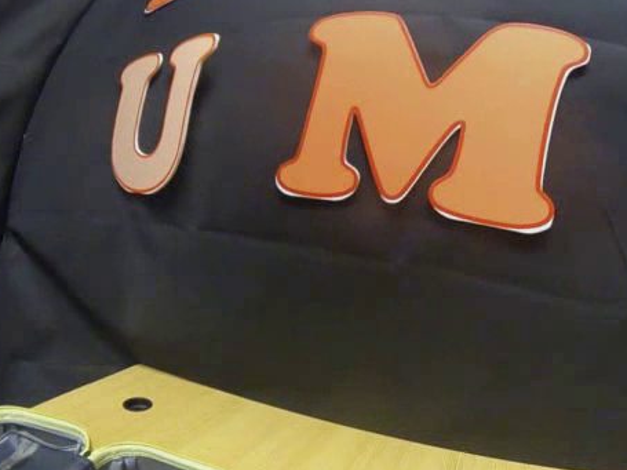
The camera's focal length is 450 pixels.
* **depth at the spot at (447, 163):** 0.511 m
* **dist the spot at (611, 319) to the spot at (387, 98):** 0.424 m
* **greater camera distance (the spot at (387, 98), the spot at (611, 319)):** The spot at (387, 98)
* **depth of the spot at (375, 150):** 0.549 m
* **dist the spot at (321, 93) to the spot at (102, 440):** 0.620 m
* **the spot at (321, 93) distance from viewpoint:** 0.576 m
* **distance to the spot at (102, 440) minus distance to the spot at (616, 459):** 0.106 m
